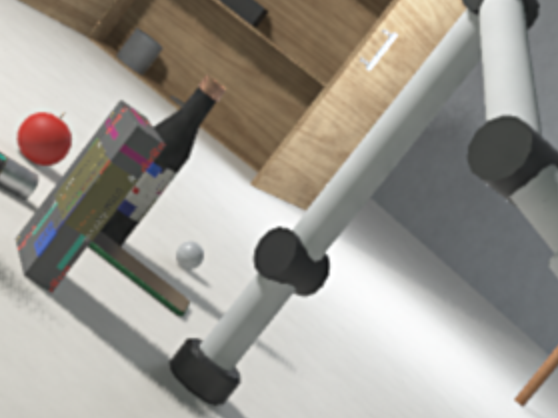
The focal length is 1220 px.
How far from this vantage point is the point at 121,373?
1.084m

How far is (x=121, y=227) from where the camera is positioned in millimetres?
1465

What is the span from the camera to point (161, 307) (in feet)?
4.510

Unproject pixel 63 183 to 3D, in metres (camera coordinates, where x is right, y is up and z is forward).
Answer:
(-0.212, 0.025, 1.190)

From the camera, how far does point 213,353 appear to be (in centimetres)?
118.2

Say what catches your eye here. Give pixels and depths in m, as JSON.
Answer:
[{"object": "box", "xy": [87, 195], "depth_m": 1.121}]

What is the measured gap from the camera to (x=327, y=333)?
193.2cm

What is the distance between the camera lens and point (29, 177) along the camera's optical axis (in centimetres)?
134.6

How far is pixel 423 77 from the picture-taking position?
114.9cm

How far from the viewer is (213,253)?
73.24 inches

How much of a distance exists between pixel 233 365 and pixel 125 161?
9.06 inches

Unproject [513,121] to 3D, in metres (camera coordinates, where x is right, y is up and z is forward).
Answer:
(0.169, 0.064, 0.888)
